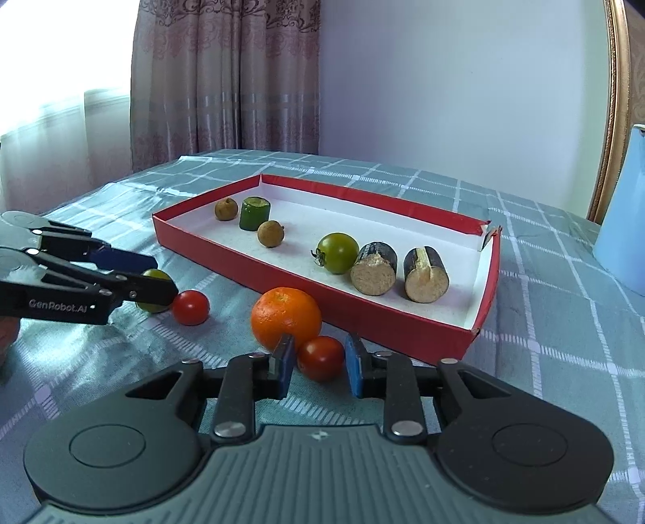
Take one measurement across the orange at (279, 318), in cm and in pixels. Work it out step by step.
True size ≈ 4.2 cm
Endpoints: (250, 319), (321, 318)
Apparent size = √((321 - 250)² + (319 - 318)²) = 71 px
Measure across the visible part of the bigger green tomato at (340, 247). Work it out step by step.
True size ≈ 3.3 cm
Endpoints: (325, 268), (349, 236)
Apparent size = √((349 - 325)² + (268 - 236)²) = 40 px
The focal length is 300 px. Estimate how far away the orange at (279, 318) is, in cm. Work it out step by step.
Depth = focal length · true size / apparent size = 300 · 4.2 / 71 = 17.7 cm
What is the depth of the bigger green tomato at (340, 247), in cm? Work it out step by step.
Depth = focal length · true size / apparent size = 300 · 3.3 / 40 = 24.8 cm
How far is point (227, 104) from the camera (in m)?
0.951
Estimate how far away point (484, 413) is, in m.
0.056
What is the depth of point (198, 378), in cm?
8.0
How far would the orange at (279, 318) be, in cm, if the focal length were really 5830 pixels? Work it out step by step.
Depth = focal length · true size / apparent size = 5830 · 4.2 / 71 = 344.9 cm
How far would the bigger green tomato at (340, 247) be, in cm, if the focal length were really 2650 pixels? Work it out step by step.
Depth = focal length · true size / apparent size = 2650 · 3.3 / 40 = 218.6 cm
